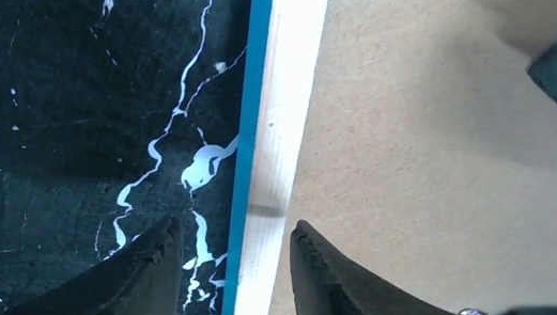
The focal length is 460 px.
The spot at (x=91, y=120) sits 5 inches from the camera.
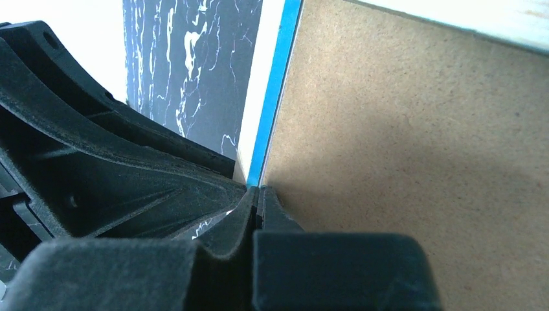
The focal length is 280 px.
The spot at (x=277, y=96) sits 5 inches from the camera.
